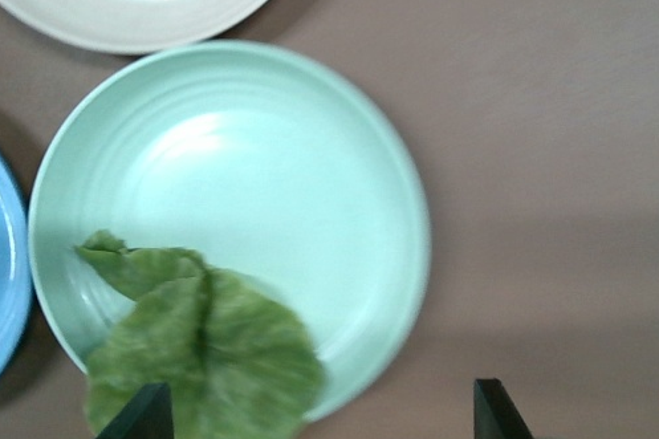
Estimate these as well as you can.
Operator: Would an arrow drawn from the gripper pointing toward the lettuce aim to the left or right?
Robot: left
Operator: Suppose a robot must pull the lettuce, not push it, so it lines up with the image centre. Which side of the lettuce should the gripper hold, right or left?
Robot: right
